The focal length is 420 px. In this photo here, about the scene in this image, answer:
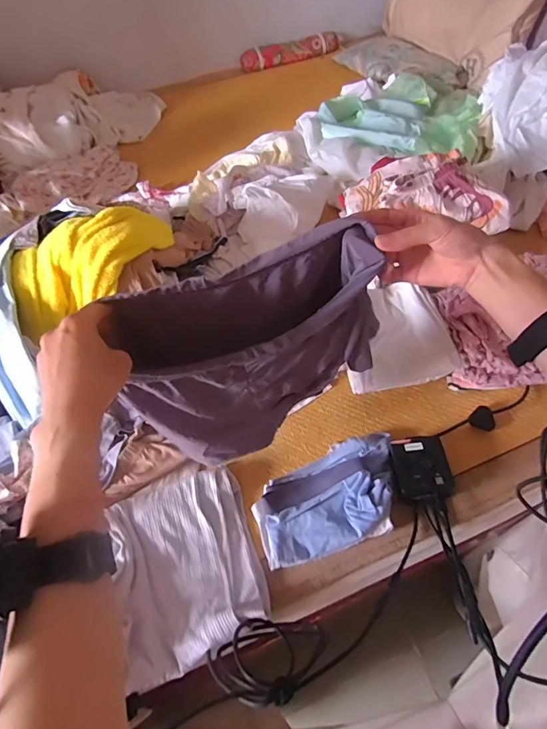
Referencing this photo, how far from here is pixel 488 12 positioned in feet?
3.698

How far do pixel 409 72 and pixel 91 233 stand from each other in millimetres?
1205

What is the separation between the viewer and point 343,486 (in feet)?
1.982

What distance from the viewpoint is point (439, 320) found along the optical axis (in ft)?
2.321

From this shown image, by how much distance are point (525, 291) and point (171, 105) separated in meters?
1.512

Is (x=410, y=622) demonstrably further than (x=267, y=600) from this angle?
Yes

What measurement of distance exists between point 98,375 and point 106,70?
199.6cm

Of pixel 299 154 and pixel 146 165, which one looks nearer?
pixel 299 154

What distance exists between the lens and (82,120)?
1256 mm

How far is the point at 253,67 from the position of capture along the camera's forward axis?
1.546 metres

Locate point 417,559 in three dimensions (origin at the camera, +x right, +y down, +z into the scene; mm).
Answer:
(193, 257, 575)

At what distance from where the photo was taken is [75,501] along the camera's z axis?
28.3cm

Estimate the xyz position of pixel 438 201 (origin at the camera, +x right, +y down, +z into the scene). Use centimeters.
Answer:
(30.0, -29.9, 72.8)

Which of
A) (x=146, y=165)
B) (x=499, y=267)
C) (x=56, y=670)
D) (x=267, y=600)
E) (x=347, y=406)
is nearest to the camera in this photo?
(x=56, y=670)

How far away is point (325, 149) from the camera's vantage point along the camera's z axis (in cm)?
105.1

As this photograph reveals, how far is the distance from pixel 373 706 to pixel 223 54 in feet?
7.480

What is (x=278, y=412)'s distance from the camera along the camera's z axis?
561mm

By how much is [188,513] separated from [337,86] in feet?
4.877

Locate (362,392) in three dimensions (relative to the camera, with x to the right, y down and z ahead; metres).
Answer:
(0.150, 0.045, 0.703)

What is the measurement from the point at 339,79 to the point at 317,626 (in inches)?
64.02

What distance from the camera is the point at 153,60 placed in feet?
5.801

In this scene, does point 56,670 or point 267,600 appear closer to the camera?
point 56,670

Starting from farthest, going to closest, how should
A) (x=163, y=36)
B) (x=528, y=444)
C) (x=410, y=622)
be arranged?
(x=163, y=36)
(x=410, y=622)
(x=528, y=444)
